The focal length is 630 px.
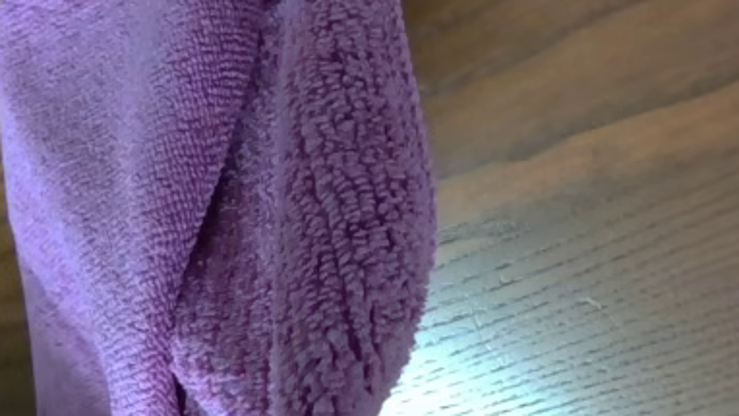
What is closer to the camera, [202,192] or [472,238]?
[202,192]

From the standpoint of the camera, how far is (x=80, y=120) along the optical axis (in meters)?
0.188

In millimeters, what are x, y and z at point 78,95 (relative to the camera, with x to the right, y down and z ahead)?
(-90, -35, 189)

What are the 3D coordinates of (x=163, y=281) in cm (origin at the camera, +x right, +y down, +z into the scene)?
(-5.9, 2.1, 17.5)

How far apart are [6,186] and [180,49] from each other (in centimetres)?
8.7

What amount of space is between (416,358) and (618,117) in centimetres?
9.6

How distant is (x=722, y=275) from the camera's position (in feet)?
0.627

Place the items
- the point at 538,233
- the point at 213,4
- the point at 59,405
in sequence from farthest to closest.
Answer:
the point at 59,405 > the point at 538,233 > the point at 213,4

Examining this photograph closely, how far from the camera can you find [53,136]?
19.1 cm

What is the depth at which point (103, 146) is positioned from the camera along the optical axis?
18.5 centimetres

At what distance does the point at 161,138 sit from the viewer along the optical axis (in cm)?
17.5

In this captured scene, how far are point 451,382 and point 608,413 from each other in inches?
1.99

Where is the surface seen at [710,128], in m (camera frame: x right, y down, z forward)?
(0.092, -0.021, 0.181)

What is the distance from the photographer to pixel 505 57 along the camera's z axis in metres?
0.183

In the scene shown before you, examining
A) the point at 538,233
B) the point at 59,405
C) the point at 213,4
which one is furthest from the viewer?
the point at 59,405

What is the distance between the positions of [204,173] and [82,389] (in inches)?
4.04

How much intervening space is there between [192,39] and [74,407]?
0.469ft

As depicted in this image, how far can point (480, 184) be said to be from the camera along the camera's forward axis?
193 millimetres

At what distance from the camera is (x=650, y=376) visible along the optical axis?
202 millimetres

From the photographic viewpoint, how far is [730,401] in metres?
0.201

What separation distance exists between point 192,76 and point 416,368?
0.387 feet

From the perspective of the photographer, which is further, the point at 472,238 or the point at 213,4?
the point at 472,238

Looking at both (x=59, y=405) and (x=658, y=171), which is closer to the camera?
(x=658, y=171)
